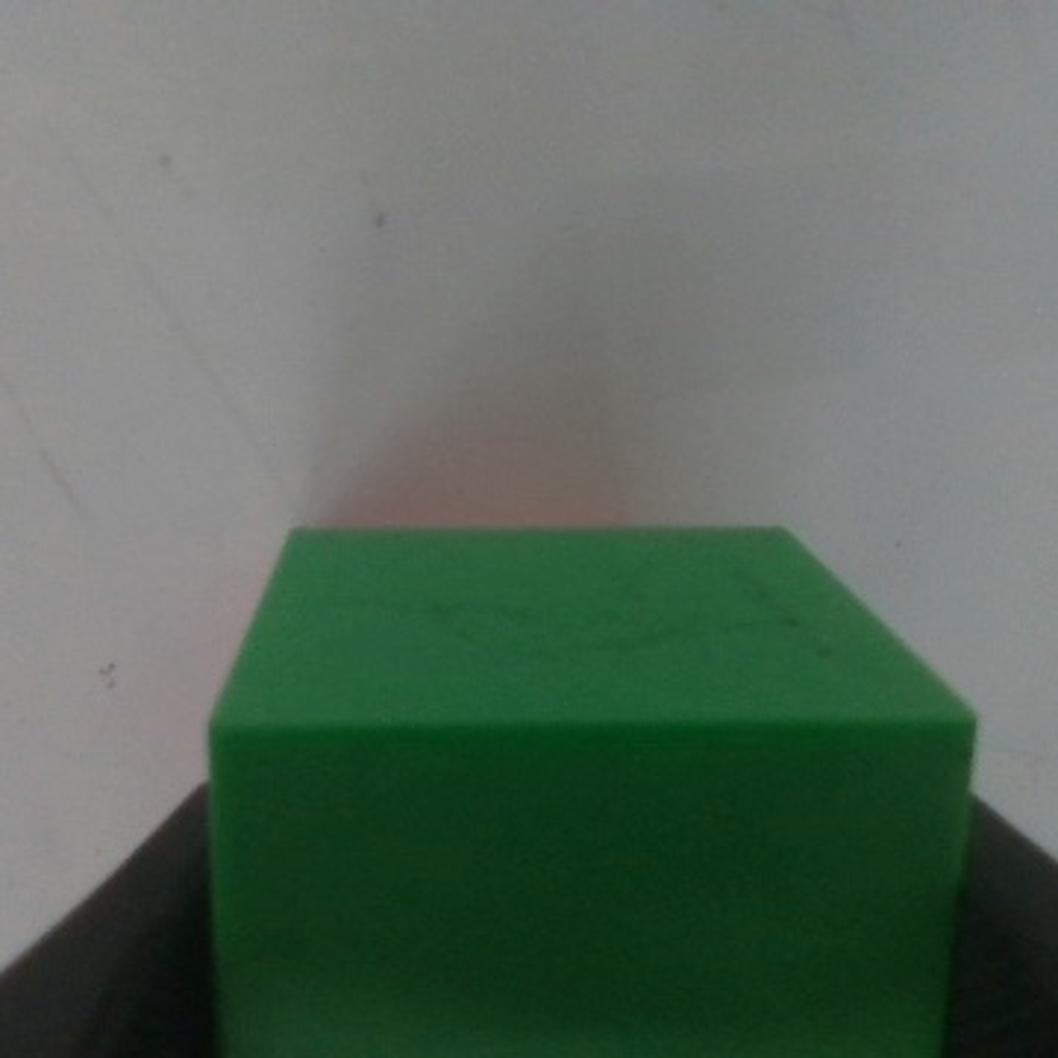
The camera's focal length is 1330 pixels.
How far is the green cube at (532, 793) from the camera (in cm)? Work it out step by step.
Real size: about 5.8 cm
Opposite edges: (213, 793), (971, 793)
Apparent size = 971 - 213 = 758 px
Distance = focal length * real size / apparent size = 1330 * 5.8 / 758 = 10.2 cm
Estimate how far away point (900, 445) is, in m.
0.197
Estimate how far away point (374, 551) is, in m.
0.164
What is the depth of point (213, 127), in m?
0.181
